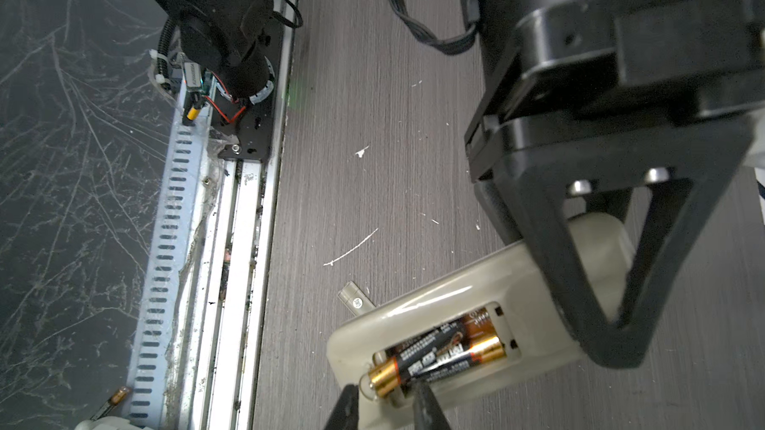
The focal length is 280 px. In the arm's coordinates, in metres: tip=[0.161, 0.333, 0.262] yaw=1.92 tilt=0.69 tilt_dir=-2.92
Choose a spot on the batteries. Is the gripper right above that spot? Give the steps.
Batteries: pixel (440, 357)
Spot straight below the gripper: (380, 383)
Offset right in the picture ~ 0.023 m
Offset up in the picture ~ 0.009 m
Picture right, in the arm's axes = (cos(yaw), sin(yaw)) = (cos(1.92), sin(1.92)) = (-0.342, 0.940)
Picture up, in the arm's axes = (-sin(yaw), cos(yaw)) = (-0.940, -0.342)
Move = offset right * picture right + offset up * picture up = 0.023 * (-0.342, 0.940) + 0.009 * (-0.940, -0.342) = (-0.016, 0.019) m
Goal = tip + move = (0.161, 0.333) + (-0.016, 0.019) = (0.145, 0.352) m
Distance to move = sqrt((-0.016)**2 + 0.019**2) = 0.025 m
Lined up (within 0.02 m)? 0.025 >= 0.02, so no
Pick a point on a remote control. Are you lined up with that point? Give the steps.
Remote control: pixel (445, 295)
Spot straight below the gripper: (380, 383)
Offset right in the picture ~ 0.025 m
Offset up in the picture ~ 0.031 m
Picture right, in the arm's axes = (cos(yaw), sin(yaw)) = (cos(1.92), sin(1.92)) = (-0.342, 0.940)
Picture up, in the arm's axes = (-sin(yaw), cos(yaw)) = (-0.940, -0.342)
Move = offset right * picture right + offset up * picture up = 0.025 * (-0.342, 0.940) + 0.031 * (-0.940, -0.342) = (-0.038, 0.013) m
Goal = tip + move = (0.161, 0.333) + (-0.038, 0.013) = (0.123, 0.346) m
Distance to move = sqrt((-0.038)**2 + 0.013**2) = 0.040 m
Lined up (within 0.02 m)? 0.040 >= 0.02, so no
